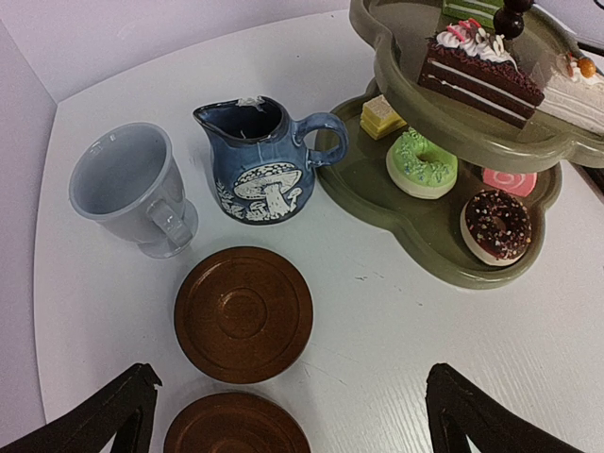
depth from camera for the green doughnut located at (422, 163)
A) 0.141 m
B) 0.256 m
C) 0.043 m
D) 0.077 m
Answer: B
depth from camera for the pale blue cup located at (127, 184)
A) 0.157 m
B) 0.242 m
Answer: B
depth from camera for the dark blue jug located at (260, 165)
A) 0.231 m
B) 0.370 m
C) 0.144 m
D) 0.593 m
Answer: A
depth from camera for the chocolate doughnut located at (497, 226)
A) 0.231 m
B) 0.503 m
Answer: A
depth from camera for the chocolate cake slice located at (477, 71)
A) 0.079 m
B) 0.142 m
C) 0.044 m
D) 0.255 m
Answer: B
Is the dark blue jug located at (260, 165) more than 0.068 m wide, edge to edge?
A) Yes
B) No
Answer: A
